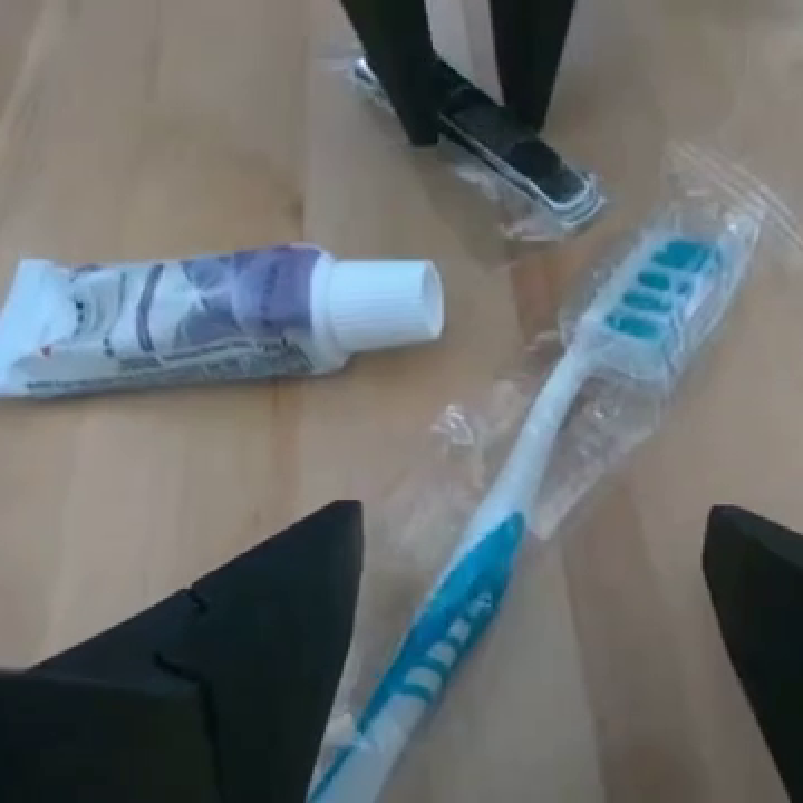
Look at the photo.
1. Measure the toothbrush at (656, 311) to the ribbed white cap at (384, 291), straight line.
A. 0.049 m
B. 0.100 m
A
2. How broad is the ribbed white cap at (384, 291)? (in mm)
22 mm
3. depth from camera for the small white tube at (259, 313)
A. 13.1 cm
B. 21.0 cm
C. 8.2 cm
A
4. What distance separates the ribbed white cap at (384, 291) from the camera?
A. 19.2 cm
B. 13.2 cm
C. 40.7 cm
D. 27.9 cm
B
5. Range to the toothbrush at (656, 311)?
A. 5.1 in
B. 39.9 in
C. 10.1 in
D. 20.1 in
A
